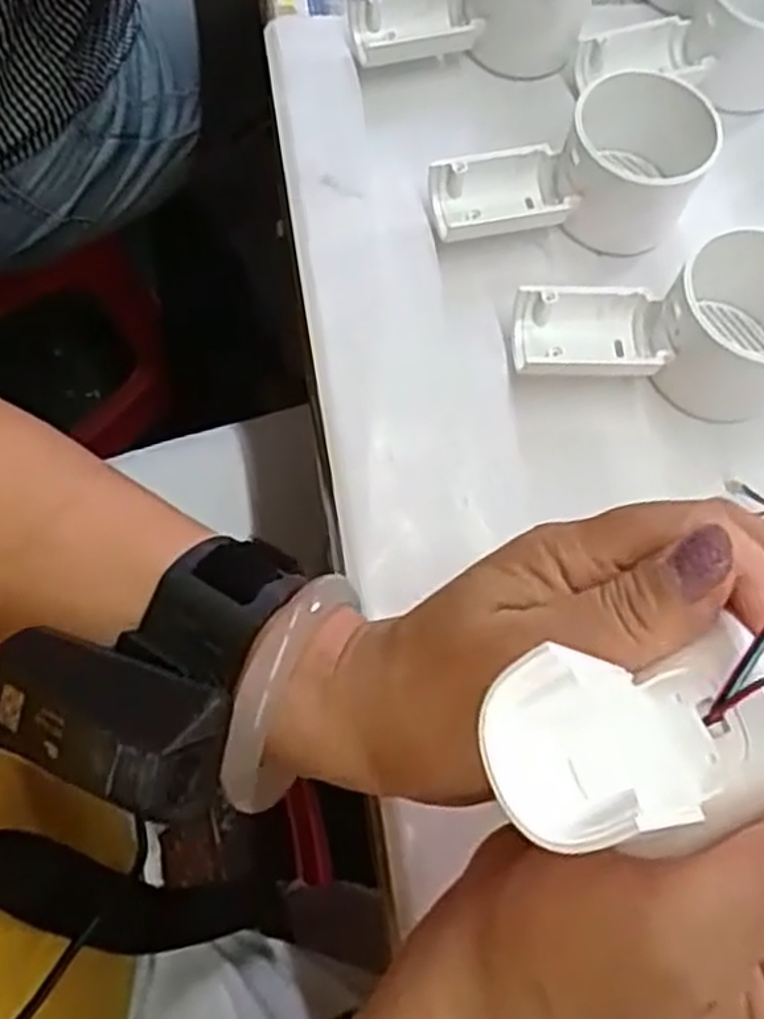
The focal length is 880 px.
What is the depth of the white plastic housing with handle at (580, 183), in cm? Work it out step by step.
Edges: (439, 243), (711, 105)
True size ≈ 13.0 cm
Apparent size = √((711 - 439)² + (243 - 105)²) = 305 px
Depth = focal length × true size / apparent size = 880 × 13.0 / 305 = 37.5 cm
